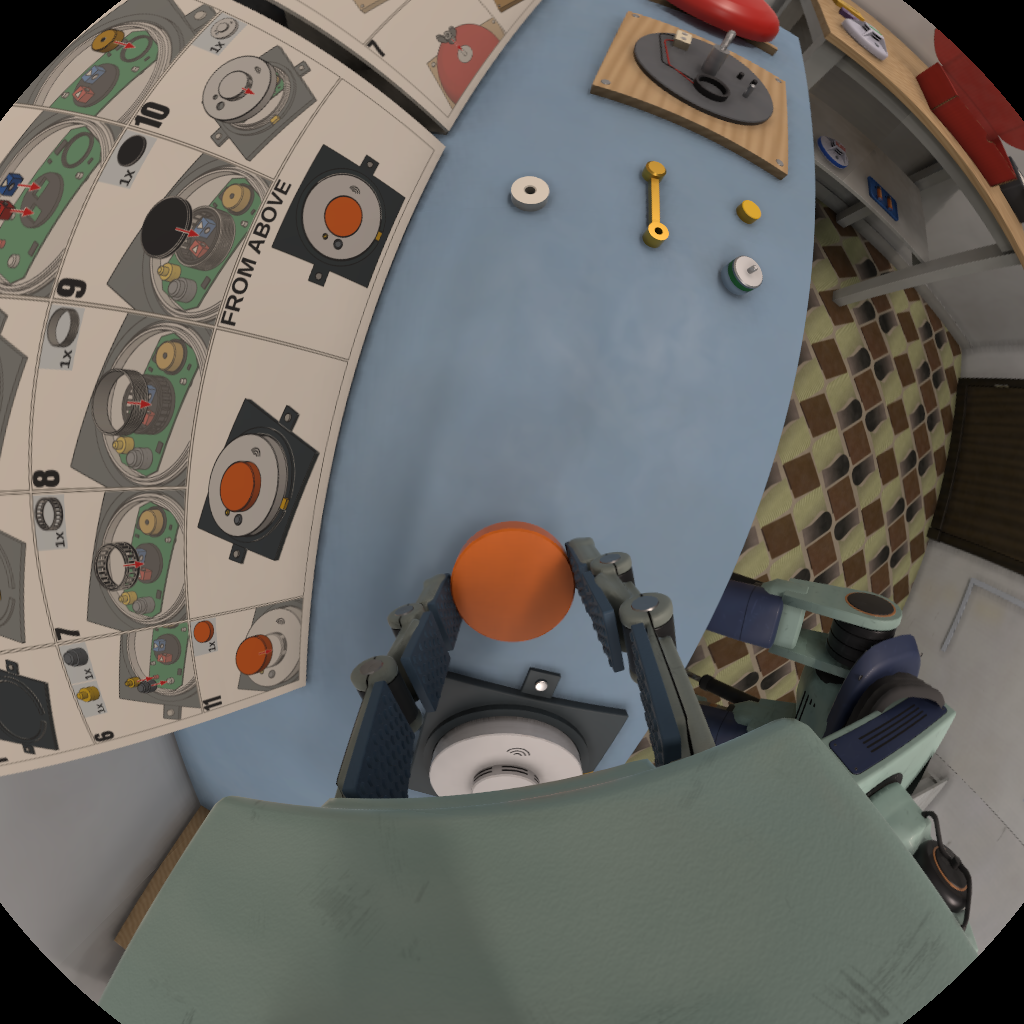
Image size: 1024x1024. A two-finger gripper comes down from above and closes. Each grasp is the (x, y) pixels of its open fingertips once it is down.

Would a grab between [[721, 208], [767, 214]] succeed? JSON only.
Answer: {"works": true}

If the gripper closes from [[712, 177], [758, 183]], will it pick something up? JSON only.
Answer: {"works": false, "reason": "misses"}

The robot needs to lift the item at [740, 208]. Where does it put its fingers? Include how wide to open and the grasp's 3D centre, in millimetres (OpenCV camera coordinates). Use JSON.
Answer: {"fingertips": [[728, 195], [763, 233]], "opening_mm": 39, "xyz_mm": [173, -220, 190]}

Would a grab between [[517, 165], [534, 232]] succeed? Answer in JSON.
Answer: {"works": true}

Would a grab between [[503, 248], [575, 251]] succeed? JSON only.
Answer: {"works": false, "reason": "misses"}

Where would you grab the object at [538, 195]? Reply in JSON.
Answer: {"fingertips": [[495, 194], [564, 199]]}

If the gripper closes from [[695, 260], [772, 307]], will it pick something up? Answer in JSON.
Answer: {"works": true}

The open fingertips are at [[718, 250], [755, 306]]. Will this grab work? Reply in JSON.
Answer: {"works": true}

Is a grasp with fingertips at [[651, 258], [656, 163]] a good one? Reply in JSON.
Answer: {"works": true}

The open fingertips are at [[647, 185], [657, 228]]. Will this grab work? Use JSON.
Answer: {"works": false, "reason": "too_narrow"}

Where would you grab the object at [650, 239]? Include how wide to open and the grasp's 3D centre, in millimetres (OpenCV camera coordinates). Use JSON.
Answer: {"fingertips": [[632, 201], [672, 211]], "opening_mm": 29, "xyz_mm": [94, -205, 192]}

